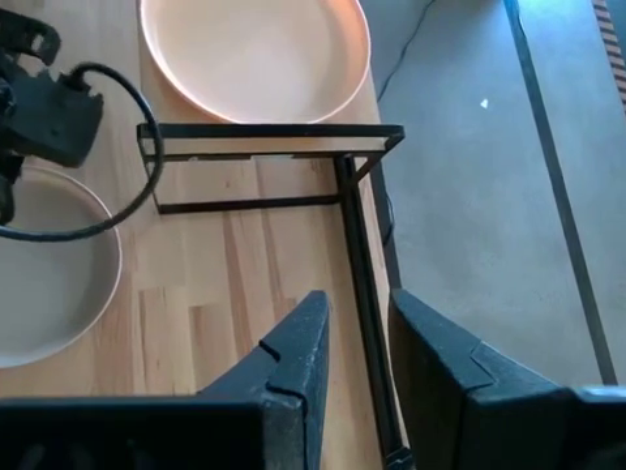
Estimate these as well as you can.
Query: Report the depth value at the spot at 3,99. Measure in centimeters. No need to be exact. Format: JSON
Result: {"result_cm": 27}
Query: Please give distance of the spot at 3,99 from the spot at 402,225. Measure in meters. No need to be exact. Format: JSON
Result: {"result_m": 1.31}
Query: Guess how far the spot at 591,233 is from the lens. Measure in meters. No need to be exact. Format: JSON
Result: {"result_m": 1.70}
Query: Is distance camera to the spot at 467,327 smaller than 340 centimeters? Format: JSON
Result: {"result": true}
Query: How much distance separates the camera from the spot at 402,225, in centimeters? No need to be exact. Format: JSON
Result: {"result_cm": 148}
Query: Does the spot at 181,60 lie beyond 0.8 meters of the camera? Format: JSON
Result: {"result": false}
